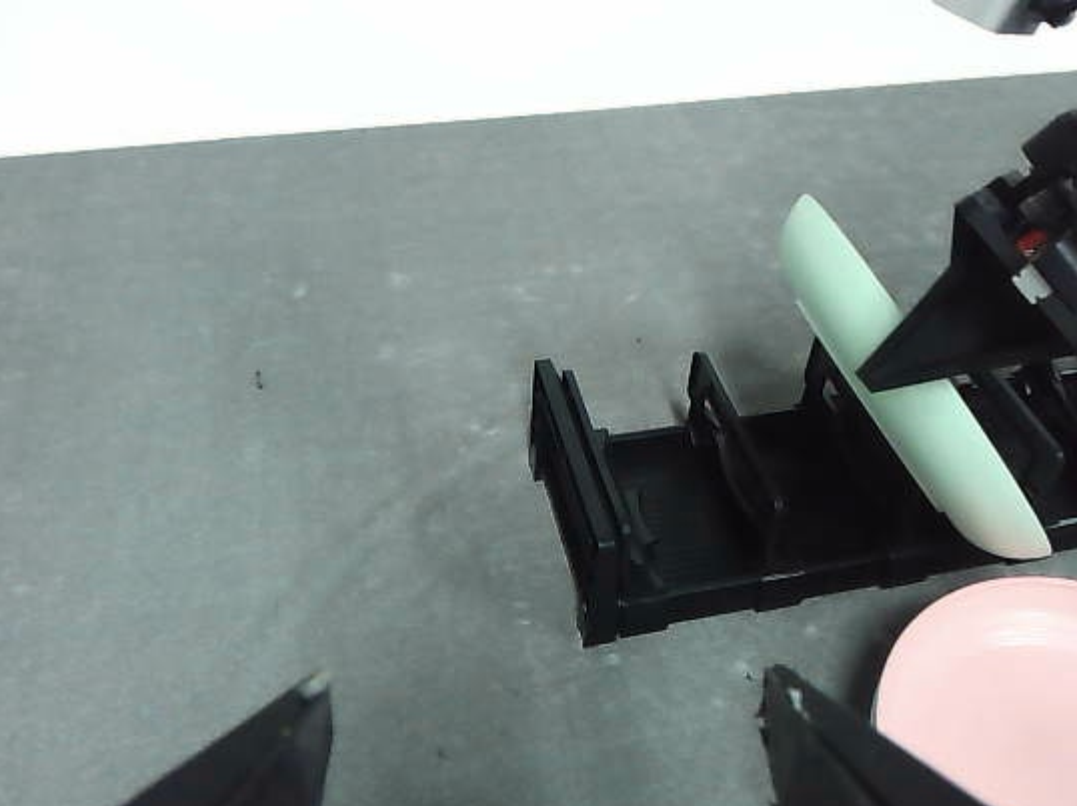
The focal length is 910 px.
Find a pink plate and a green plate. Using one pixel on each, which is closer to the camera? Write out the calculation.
Pink plate: at (1055, 701), depth ≈ 42.1 cm
Green plate: at (915, 401), depth ≈ 34.6 cm
Comparison: 34.6 < 42.1
Closer to the camera: green plate
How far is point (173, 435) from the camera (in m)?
0.509
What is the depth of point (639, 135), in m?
0.743
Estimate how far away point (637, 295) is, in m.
0.609
